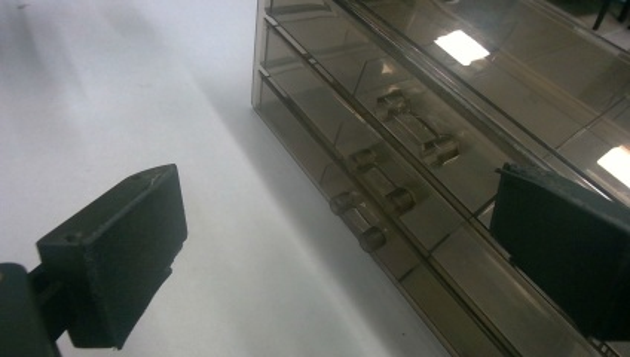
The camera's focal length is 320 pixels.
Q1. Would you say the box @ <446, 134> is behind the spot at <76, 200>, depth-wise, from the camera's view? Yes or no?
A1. no

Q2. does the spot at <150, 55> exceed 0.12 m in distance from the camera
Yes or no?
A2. yes

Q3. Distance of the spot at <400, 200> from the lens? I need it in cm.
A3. I'd say 13.6 cm.

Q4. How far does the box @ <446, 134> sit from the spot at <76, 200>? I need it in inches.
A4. roughly 7.1 in

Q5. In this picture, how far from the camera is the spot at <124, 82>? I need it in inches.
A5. It's 8.9 in away.

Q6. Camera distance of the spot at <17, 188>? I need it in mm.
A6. Looks like 165 mm.

